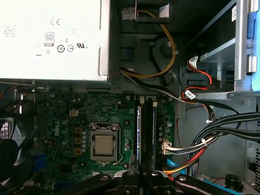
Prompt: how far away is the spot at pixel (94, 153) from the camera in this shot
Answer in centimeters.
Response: 27.4cm.

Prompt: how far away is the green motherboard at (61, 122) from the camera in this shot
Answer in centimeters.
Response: 27.8cm.

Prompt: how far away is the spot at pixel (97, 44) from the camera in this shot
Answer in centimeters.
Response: 13.4cm.

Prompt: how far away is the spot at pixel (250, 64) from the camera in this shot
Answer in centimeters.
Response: 12.7cm.

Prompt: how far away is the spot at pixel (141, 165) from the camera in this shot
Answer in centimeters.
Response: 13.4cm.

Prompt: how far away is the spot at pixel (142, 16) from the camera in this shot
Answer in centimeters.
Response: 14.1cm.

